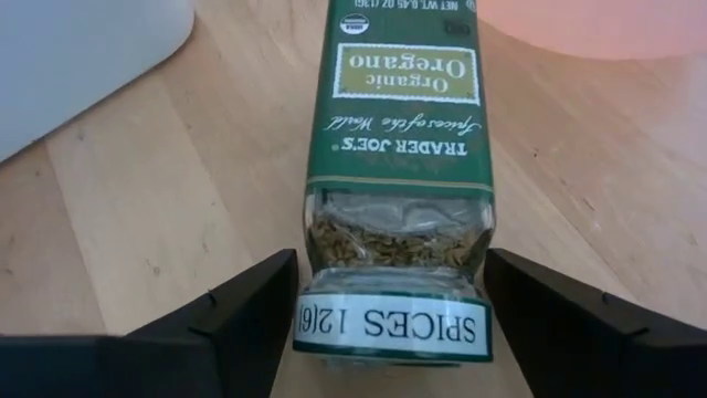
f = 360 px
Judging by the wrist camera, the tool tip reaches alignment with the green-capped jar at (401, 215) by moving up.
